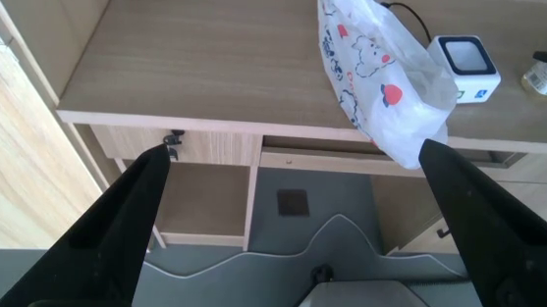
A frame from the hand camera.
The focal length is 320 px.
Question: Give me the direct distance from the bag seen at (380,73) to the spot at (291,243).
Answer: They're about 818 mm apart.

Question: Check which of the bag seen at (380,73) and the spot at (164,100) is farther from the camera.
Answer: It's the spot at (164,100).

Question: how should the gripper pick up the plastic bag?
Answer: pinch a gathered bit of the plastic near the top and lift slowly so it doesn't tear or spill.

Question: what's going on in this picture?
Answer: a gripper's two black fingers are pointing at a light wood desk with a few things on top, with open compartments and a white cable on the grey floor below.

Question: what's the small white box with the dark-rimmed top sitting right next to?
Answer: the printed plastic bag

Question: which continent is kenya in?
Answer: kenya is in africa.

